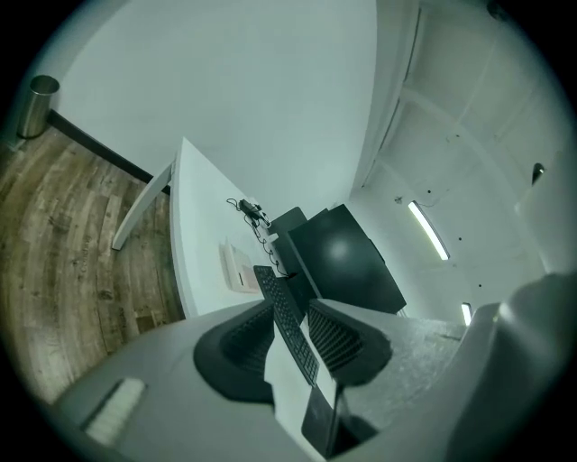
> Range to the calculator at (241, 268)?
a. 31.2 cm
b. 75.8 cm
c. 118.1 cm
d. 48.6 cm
a
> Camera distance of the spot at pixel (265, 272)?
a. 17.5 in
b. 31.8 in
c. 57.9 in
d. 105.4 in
a
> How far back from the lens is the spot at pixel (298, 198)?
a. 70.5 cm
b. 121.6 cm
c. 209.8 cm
c
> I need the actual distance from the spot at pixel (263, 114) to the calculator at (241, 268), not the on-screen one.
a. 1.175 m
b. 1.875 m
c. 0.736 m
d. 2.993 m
a
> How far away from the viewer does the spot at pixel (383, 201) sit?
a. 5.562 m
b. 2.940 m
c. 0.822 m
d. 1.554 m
b
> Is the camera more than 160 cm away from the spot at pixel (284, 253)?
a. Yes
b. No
b
